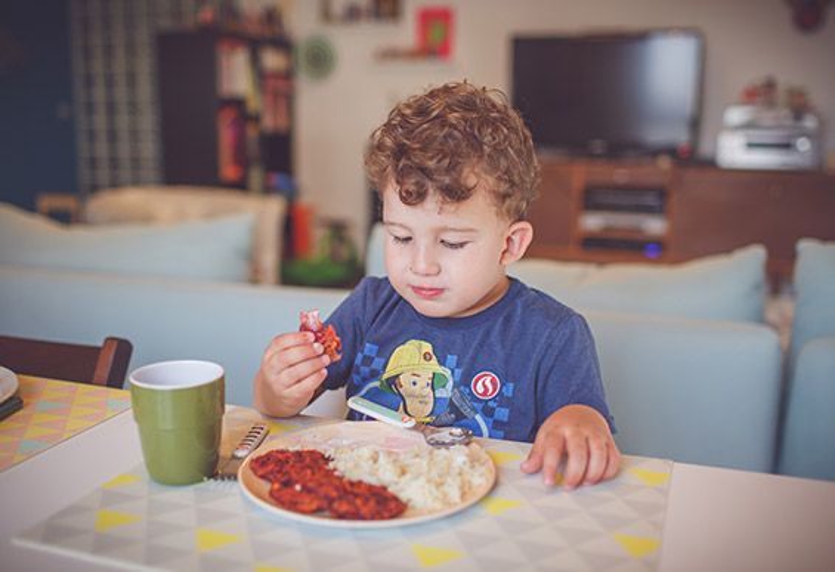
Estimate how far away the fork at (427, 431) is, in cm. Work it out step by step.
Edge pixels: (347, 405), (468, 443)
Actual size ≈ 14.2 cm
Apparent size = √((468 - 347)² + (443 - 405)²) = 127 px
Focal length ≈ 790 px
Distance = focal length × actual size / apparent size = 790 × 14.2 / 127 = 88.3 cm
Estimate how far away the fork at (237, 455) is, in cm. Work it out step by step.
Edge pixels: (262, 424), (220, 480)
Actual size ≈ 7.3 cm
Apparent size = √((262 - 220)² + (480 - 424)²) = 70 px
Distance = focal length × actual size / apparent size = 790 × 7.3 / 70 = 82.4 cm
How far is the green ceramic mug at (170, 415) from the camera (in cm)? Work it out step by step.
Edge pixels: (179, 359), (179, 485)
Actual size ≈ 11.8 cm
Apparent size = 485 - 359 = 126 px
Distance = focal length × actual size / apparent size = 790 × 11.8 / 126 = 74.0 cm
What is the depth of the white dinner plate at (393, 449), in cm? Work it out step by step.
Edge pixels: (239, 466), (497, 481)
Actual size ≈ 27.2 cm
Apparent size = √((497 - 239)² + (481 - 466)²) = 258 px
Distance = focal length × actual size / apparent size = 790 × 27.2 / 258 = 83.3 cm
